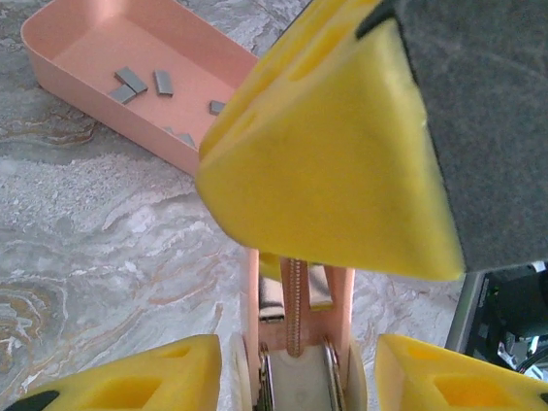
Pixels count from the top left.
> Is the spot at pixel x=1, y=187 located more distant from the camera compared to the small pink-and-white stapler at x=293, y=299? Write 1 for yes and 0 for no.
1
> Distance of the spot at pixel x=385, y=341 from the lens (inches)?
3.2
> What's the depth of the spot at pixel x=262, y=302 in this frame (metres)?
0.080
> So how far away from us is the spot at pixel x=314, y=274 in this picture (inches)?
3.2
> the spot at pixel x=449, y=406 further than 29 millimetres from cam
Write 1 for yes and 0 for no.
1
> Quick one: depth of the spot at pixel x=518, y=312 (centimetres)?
37.8
